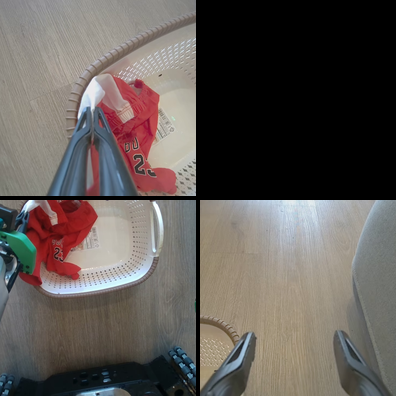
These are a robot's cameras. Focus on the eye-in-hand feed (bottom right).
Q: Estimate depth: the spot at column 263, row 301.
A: around 490 millimetres
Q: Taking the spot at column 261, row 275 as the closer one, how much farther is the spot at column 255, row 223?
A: around 150 millimetres
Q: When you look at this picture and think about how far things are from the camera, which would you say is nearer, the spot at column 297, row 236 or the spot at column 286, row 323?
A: the spot at column 286, row 323
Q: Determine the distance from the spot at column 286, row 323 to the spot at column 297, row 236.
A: around 339 millimetres
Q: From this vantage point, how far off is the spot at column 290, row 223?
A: around 706 millimetres
